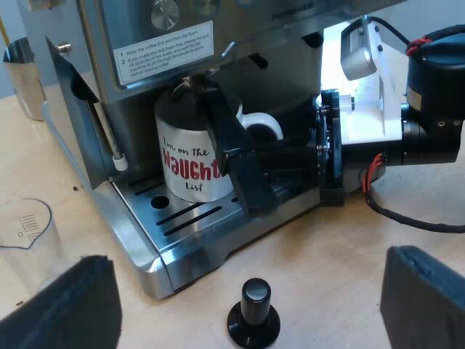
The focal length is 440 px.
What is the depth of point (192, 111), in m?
0.40
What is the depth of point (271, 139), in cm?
42.3
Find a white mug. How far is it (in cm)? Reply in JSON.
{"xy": [190, 163], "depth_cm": 40.6}
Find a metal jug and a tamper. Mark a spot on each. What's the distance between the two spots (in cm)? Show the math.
Metal jug: at (22, 76), depth ≈ 56.7 cm
Tamper: at (254, 313), depth ≈ 37.5 cm
Difference in the image plane ≈ 38.1 cm
Depth difference = 56.7 − 37.5 = 19.2 cm
Straight-line distance = √(difference in the image plane² + depth difference²) = √(38.1² + 19.2²) = 42.7 cm
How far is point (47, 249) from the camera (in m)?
0.36
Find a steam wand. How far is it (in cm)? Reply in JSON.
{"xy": [112, 138], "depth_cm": 42.0}
